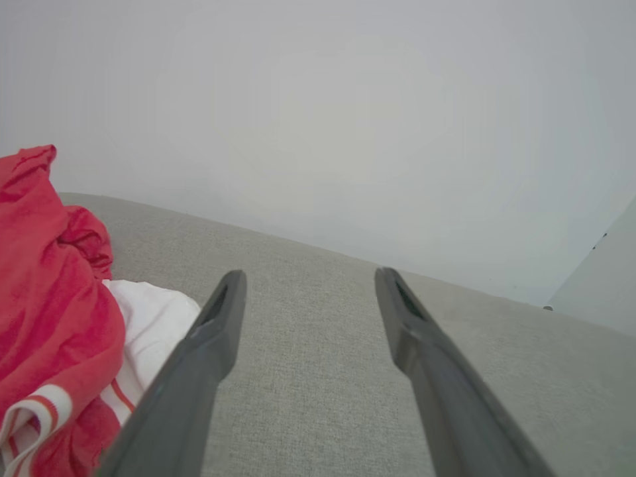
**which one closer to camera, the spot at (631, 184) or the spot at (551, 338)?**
the spot at (551, 338)

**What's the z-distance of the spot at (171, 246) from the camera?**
37.0 cm

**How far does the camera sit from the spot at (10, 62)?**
45.0 cm

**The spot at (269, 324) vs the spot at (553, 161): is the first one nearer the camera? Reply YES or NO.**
YES

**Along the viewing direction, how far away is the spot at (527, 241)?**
68.1 cm

